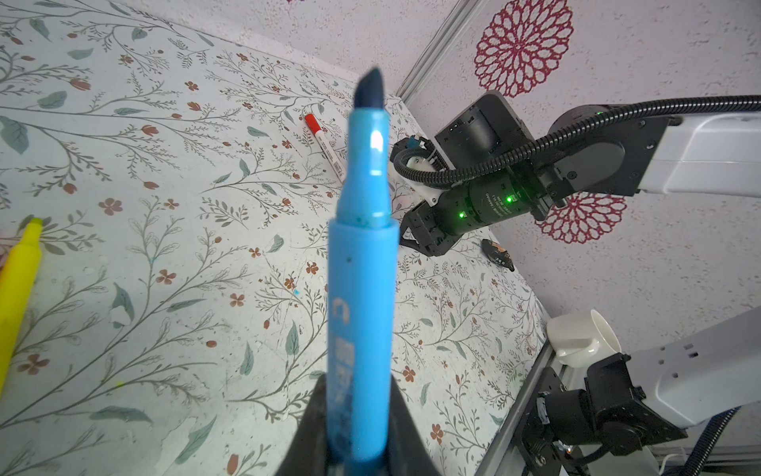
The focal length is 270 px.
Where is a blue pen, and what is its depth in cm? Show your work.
Pixel: (363, 229)
Endpoints: (328, 270), (396, 271)
Apparent span = √((396 - 328)² + (271 - 270)²) = 68 px
Real span ≈ 1.4 cm
Distance = focal length · real span / apparent span = 270 · 1.4 / 68 = 5.6 cm
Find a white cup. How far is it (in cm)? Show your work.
Pixel: (580, 333)
Endpoints: (554, 349), (609, 325)
Apparent span = √((609 - 554)² + (349 - 325)²) = 60 px
Real span ≈ 11.4 cm
Distance = focal length · real span / apparent span = 270 · 11.4 / 60 = 51.3 cm
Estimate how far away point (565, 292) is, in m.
0.63
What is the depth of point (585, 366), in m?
0.55
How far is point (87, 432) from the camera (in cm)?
16.8
